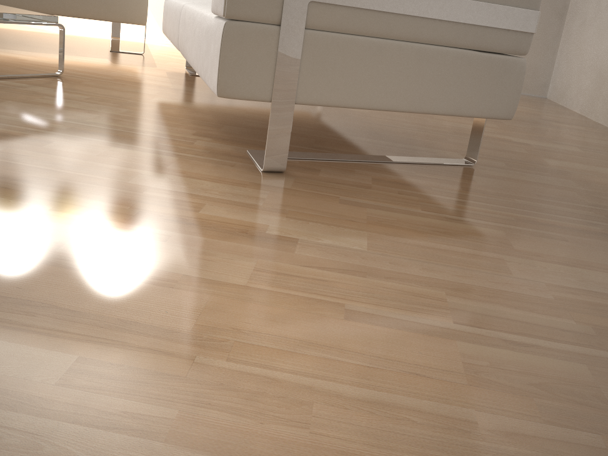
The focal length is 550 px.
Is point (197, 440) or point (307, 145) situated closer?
point (197, 440)

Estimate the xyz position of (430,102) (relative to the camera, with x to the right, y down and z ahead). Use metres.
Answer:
(0.35, -0.34, 1.47)

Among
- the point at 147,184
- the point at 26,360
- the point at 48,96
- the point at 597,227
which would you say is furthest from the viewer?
the point at 48,96

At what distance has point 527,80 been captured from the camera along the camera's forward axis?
159 inches

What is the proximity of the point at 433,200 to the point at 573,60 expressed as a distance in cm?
290

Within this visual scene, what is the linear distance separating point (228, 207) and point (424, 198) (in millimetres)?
523

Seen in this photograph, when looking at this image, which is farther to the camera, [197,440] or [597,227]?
[597,227]

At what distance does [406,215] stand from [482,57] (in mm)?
555

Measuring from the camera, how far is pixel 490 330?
853 mm

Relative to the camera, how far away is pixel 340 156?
1.64 meters

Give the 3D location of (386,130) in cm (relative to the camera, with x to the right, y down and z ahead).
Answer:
(33, -38, 213)

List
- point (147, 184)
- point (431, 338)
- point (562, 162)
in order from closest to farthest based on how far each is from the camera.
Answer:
1. point (431, 338)
2. point (147, 184)
3. point (562, 162)

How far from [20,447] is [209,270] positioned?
39cm

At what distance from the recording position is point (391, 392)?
2.27ft

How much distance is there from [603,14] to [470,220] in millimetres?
2751

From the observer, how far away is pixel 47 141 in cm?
141

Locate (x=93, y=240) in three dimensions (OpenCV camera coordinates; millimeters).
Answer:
(-355, 20, 940)

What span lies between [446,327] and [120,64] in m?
2.47

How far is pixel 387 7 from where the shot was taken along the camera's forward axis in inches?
51.9

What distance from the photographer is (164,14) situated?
8.73 ft

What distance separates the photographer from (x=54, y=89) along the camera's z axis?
201 cm

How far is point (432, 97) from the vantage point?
1468 mm
